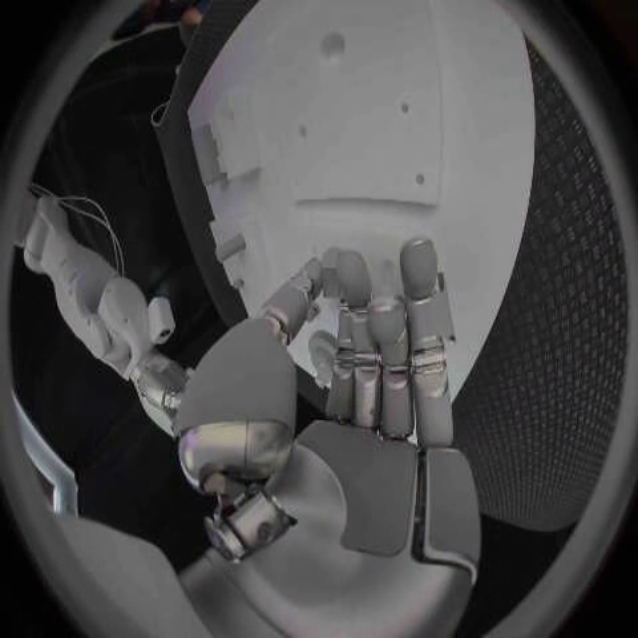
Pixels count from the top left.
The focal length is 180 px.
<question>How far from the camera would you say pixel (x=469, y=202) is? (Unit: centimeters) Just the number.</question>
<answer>6.9</answer>
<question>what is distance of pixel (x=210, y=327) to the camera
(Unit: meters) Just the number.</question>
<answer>1.239</answer>
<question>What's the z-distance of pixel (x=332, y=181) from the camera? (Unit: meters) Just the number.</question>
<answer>0.109</answer>
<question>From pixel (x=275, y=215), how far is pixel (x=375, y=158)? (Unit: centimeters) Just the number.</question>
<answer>11.1</answer>
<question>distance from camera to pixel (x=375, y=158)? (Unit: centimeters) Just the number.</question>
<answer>8.5</answer>
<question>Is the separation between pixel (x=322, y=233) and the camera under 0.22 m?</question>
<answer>yes</answer>
